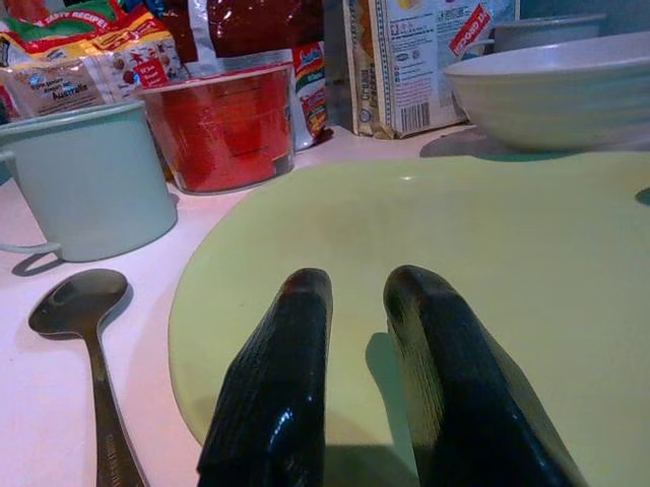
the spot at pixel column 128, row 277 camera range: 222 millimetres
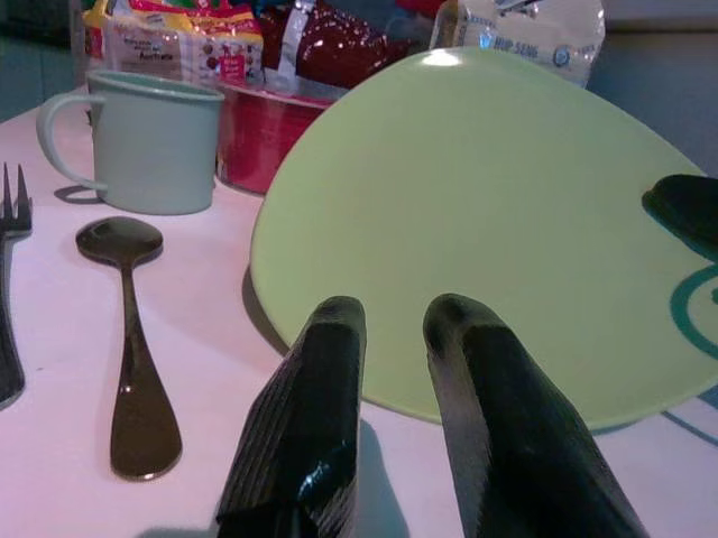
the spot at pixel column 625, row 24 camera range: 424 millimetres
